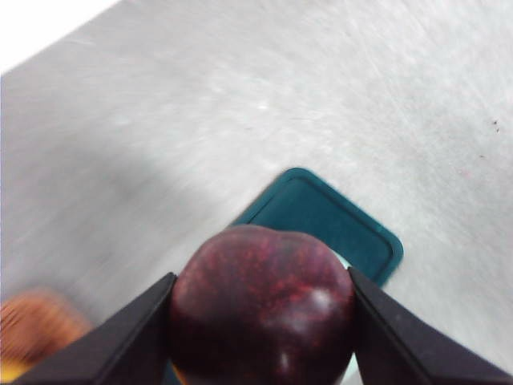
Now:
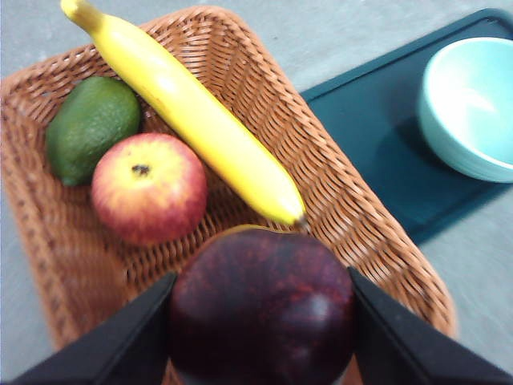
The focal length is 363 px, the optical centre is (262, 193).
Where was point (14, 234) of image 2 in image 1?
out of view
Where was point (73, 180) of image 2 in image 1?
out of view
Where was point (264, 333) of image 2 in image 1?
moved
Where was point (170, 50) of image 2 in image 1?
out of view
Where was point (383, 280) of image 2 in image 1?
out of view
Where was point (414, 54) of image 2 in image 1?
hidden
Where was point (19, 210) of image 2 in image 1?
out of view
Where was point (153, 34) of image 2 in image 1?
out of view
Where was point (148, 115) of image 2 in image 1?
out of view
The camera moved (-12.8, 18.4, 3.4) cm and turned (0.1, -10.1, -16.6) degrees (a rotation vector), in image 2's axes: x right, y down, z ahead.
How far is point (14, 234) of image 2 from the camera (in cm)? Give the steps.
In image 1: out of view, so can't triangulate
Estimated depth ≈ 27.6 cm
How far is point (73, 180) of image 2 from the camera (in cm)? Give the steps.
In image 1: out of view, so can't triangulate
Estimated depth ≈ 25.2 cm
